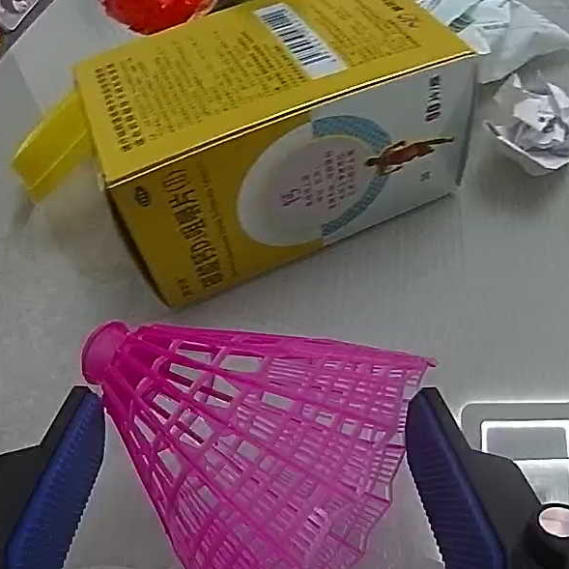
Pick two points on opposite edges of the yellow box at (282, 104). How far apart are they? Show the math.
Actual size ~ 8.5 cm
Edges: (243, 4), (335, 240)
Apparent size = sqrt((335 - 243)**2 + (240 - 4)**2) = 253 px
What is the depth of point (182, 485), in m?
0.105
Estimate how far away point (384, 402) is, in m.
0.114
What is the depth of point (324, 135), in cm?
16.2
